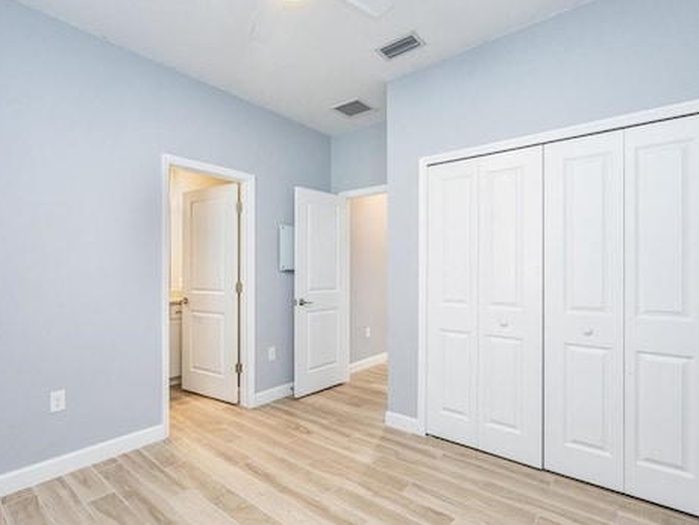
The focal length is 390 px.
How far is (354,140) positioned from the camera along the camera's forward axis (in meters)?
4.31

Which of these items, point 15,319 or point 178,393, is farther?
point 178,393

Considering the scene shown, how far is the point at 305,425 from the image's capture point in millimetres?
3073

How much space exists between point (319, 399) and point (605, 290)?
8.09ft

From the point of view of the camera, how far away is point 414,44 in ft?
9.13

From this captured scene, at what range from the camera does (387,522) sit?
1.92 m

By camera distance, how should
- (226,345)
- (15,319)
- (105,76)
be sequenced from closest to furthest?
(15,319) → (105,76) → (226,345)

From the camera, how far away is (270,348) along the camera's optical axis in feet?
11.9

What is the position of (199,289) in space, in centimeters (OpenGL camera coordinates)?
(-151, -27, -370)

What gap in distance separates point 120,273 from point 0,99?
3.87 feet

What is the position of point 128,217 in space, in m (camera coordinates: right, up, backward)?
(-1.55, 0.31, -2.52)

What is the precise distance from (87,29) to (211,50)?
0.78 meters

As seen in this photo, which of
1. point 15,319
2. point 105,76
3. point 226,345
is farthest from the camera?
point 226,345

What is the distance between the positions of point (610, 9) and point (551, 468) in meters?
2.68

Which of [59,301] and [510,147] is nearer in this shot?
[59,301]

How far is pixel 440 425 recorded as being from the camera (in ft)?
9.62

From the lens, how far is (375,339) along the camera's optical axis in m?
5.14

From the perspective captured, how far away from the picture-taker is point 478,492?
226cm

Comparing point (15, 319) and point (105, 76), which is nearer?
point (15, 319)

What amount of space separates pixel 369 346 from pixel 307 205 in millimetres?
2118

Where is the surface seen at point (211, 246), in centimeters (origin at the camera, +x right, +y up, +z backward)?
(-135, 15, -362)

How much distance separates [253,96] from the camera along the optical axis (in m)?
3.41

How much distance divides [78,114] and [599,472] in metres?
3.80
